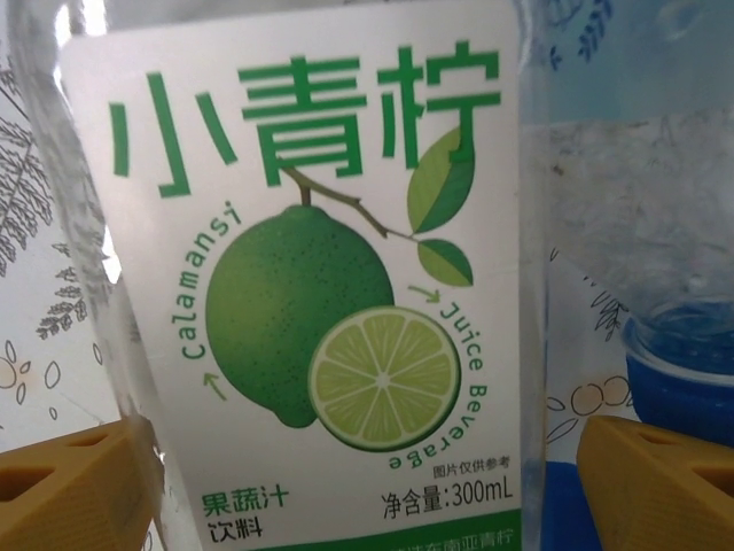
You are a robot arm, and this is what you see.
Along the camera's viewing axis, the calamansi juice bottle at (288, 288) is 6 cm out.
Measured from the camera, the closer of the surface at (186, 216) and the surface at (21, 231) is the surface at (186, 216).
Measured in 3D, the distance from the surface at (90, 532) to the surface at (186, 216) is 6 cm.
The surface at (514, 313) appears at a camera distance of 6 cm.
